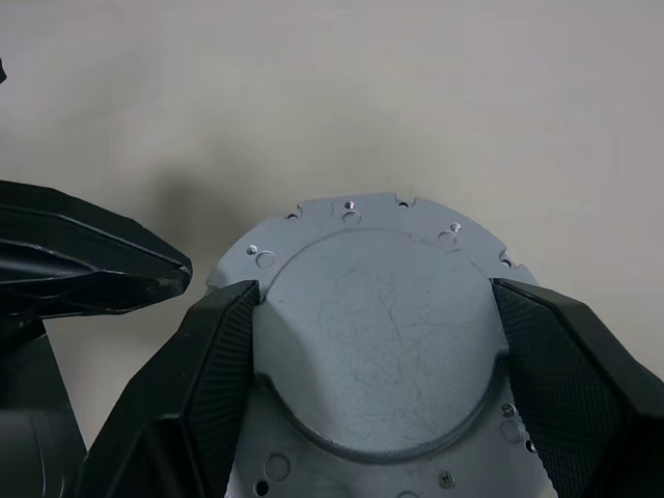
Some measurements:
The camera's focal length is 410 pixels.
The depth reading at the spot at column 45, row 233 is 3.4 inches.
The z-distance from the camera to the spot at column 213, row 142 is 7.5 inches.
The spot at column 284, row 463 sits 3.1 inches from the camera.
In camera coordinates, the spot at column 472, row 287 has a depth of 3.8 inches.
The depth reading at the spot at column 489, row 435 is 3.2 inches.
